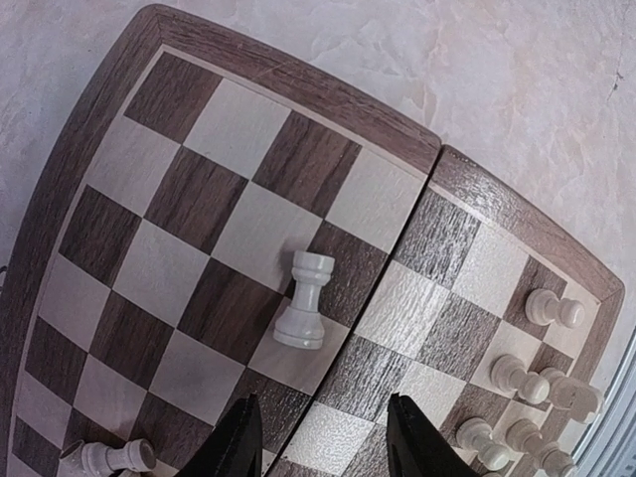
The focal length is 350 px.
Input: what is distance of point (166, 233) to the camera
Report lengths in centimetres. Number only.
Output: 12.0
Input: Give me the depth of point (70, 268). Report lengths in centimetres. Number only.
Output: 11.6
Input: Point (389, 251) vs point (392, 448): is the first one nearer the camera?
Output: No.
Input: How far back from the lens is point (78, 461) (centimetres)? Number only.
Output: 10.2
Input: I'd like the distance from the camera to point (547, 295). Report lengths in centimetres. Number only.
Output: 12.7
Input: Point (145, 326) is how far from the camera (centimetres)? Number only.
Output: 11.9
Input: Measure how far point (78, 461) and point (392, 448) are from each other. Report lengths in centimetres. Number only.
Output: 12.7
